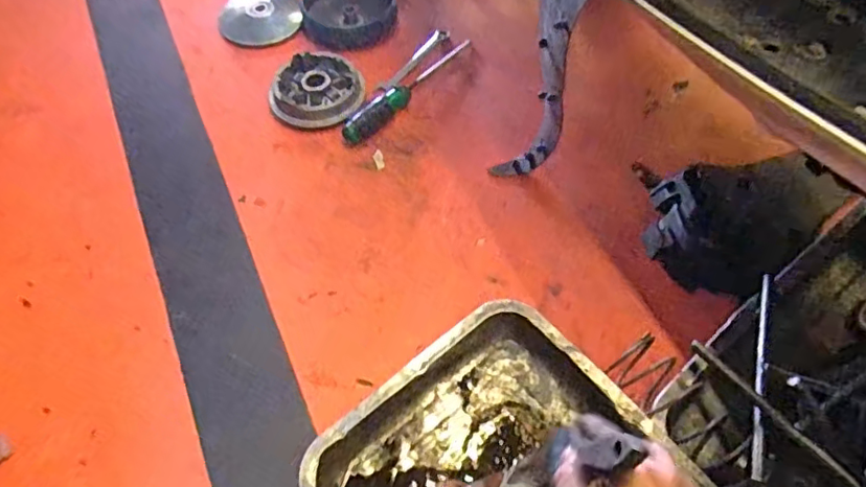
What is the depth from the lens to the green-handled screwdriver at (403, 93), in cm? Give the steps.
Opposite edges: (344, 140), (469, 40)
Physical size across the view: about 20.7 cm
Size in the image = sqrt((469 - 344)^2 + (140 - 40)^2) = 160 px
Focal length: about 620 px
Depth = focal length * physical size / size in the image = 620 * 20.7 / 160 = 80.2 cm
